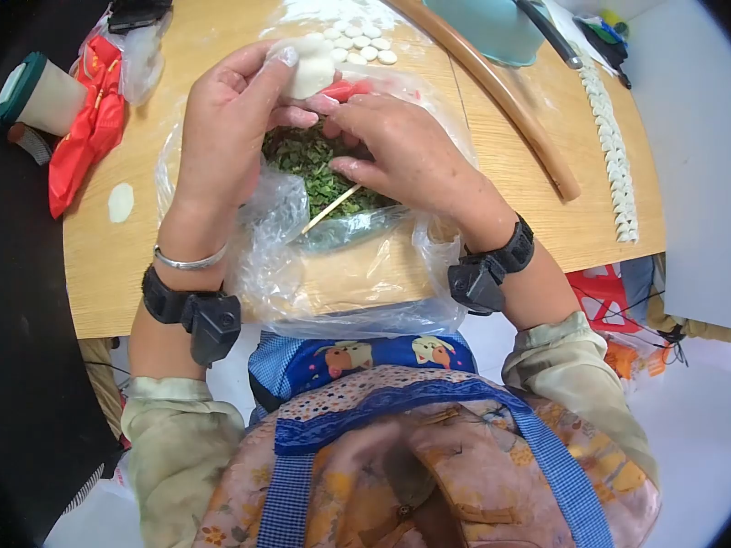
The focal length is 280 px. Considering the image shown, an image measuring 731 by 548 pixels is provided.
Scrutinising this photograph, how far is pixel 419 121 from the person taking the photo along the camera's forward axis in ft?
0.601

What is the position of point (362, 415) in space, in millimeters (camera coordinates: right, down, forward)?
(-3, 108, 195)

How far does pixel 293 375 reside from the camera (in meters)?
0.370

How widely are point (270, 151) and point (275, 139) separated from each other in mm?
12

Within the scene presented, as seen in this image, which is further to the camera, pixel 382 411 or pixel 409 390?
pixel 409 390

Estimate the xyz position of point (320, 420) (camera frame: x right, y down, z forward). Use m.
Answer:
(-0.040, 0.125, 0.216)

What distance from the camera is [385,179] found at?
0.207 m

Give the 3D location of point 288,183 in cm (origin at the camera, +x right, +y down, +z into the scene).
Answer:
(-6.3, -7.4, 21.6)

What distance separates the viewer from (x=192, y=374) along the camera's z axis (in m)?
0.218

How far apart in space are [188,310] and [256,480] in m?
0.141

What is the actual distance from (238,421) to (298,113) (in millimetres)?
313

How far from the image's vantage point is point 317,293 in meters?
0.273

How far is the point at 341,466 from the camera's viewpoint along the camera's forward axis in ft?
0.491

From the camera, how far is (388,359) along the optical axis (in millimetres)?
359

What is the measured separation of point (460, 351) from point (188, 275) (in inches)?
15.64

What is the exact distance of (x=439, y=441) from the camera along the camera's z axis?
166 mm

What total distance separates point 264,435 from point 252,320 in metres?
0.112

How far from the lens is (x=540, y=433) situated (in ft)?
0.549

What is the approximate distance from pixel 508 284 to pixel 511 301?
0.080ft
